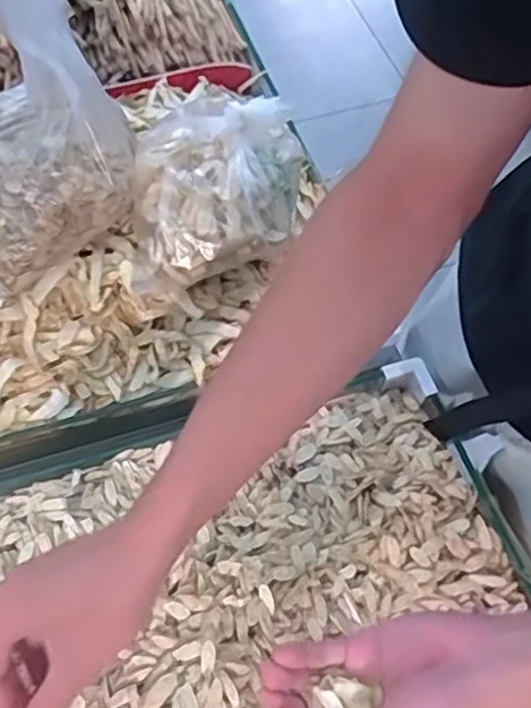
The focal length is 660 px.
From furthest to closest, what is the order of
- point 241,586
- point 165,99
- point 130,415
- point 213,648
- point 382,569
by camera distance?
point 165,99
point 130,415
point 382,569
point 241,586
point 213,648

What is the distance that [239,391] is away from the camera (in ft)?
1.201

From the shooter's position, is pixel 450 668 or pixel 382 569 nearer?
pixel 450 668

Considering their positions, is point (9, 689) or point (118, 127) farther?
point (118, 127)

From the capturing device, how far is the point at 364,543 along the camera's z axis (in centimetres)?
55.7

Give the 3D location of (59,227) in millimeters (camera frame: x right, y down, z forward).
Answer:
(-167, -103, 529)

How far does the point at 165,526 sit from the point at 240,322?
301mm

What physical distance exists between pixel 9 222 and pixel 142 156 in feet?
0.412

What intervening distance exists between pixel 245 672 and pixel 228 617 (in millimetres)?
39

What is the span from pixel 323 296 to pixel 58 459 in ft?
1.243

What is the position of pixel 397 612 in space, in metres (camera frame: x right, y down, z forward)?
(0.102, 0.201, 0.524)

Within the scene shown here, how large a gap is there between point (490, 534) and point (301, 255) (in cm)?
32.1

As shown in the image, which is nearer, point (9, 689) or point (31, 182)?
point (9, 689)

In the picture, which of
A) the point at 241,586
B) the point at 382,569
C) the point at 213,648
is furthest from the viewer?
the point at 382,569

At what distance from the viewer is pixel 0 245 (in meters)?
0.531

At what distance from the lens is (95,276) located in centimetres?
58.2

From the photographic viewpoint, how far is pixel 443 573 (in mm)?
537

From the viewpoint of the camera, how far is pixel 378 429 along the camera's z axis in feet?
2.042

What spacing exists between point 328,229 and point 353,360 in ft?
0.251

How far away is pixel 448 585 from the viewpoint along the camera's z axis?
0.534 m

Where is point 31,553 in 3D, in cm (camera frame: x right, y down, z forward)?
(-19.1, 16.2, 53.0)

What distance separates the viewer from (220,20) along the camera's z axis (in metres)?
0.851

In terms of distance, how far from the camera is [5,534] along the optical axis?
54.0cm
